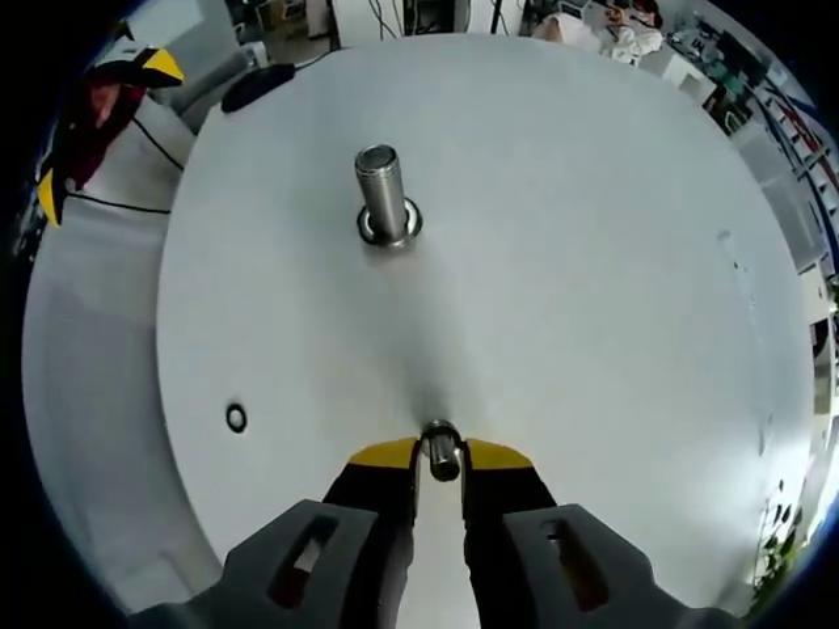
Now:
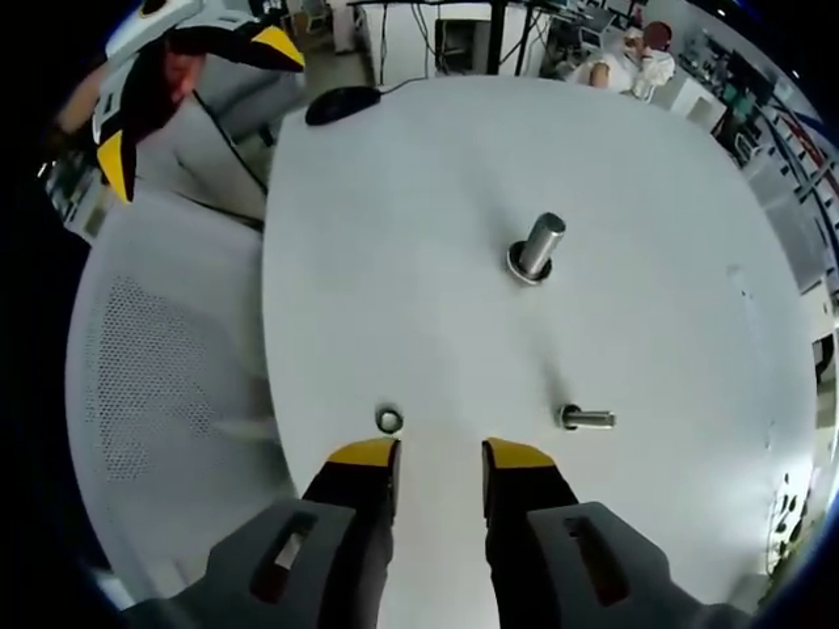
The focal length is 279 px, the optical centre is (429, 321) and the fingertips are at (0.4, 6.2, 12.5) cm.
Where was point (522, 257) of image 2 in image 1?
[372, 217]
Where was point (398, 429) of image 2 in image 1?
[244, 426]
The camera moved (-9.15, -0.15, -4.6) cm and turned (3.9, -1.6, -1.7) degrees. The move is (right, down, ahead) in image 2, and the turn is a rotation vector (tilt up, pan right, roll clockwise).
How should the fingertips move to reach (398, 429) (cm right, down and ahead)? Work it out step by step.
Match in image 1: (244, 426)
Lens distortion: too large to triangulate
Estimated depth: about 18.1 cm
Right of the camera: about -2.1 cm
Down from the camera: about 7.4 cm
From the fingertips = (right, down, depth) - fingertips = (-2.1, 7.4, 18.1) - (0.4, 6.2, 12.5) = (-2.5, 1.2, 5.6) cm
Would closing now pinch that exact spot? no
